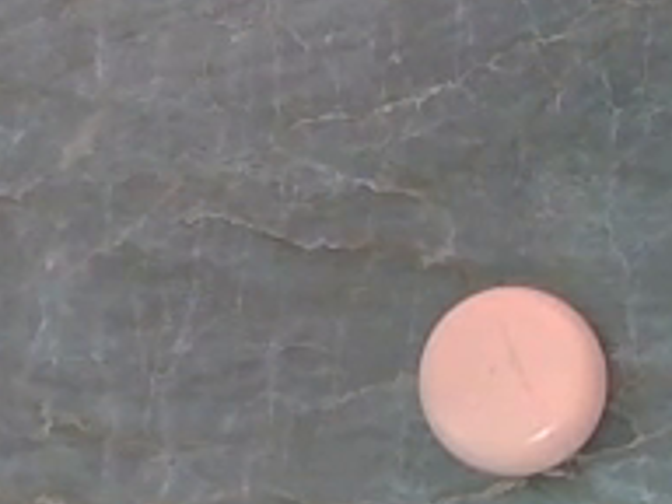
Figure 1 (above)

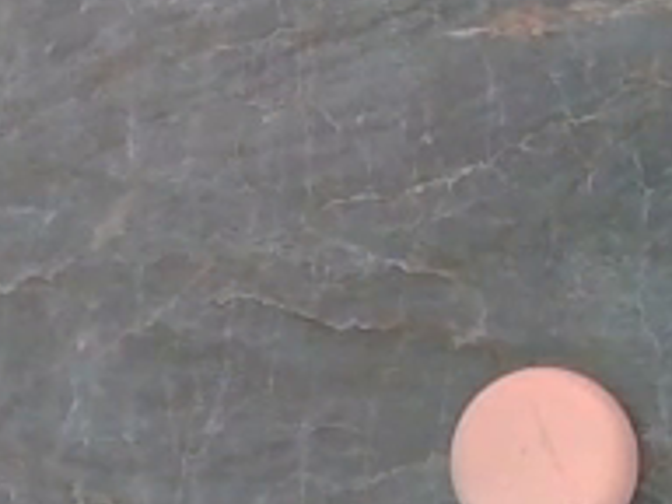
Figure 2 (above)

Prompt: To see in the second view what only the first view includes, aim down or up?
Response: down

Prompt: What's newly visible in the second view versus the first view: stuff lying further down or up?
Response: up

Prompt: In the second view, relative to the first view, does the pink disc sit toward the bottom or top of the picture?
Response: bottom

